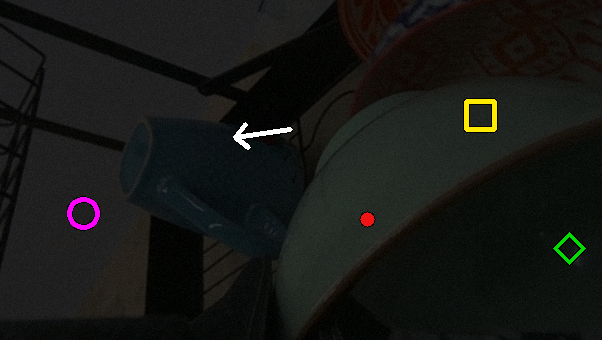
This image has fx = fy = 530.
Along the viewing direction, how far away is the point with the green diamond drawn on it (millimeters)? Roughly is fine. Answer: 158 millimeters
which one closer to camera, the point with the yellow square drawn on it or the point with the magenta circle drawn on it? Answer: the point with the yellow square drawn on it
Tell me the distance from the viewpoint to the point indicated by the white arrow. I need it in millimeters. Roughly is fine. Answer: 343 millimeters
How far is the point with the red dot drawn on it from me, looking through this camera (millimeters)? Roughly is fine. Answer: 98 millimeters
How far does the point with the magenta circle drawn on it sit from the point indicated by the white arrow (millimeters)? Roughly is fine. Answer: 426 millimeters
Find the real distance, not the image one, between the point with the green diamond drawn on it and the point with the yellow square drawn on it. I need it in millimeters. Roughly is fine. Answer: 80 millimeters
